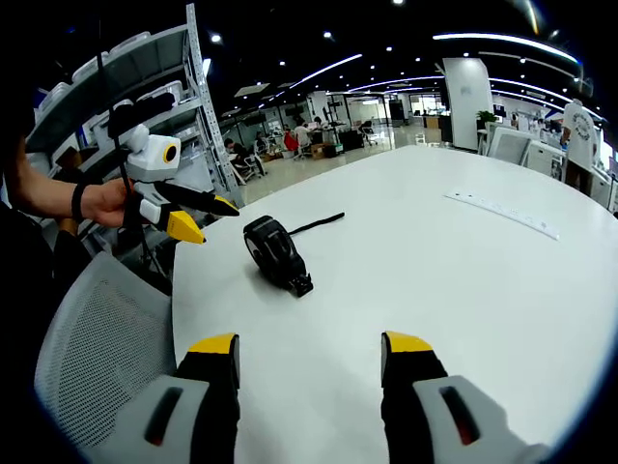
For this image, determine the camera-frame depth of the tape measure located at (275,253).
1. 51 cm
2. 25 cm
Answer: 2. 25 cm
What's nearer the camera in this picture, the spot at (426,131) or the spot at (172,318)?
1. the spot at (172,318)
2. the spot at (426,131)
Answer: 1. the spot at (172,318)
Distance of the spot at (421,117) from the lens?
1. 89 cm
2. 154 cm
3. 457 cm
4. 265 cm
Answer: 3. 457 cm
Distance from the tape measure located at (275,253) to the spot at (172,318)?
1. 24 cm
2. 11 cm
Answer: 1. 24 cm
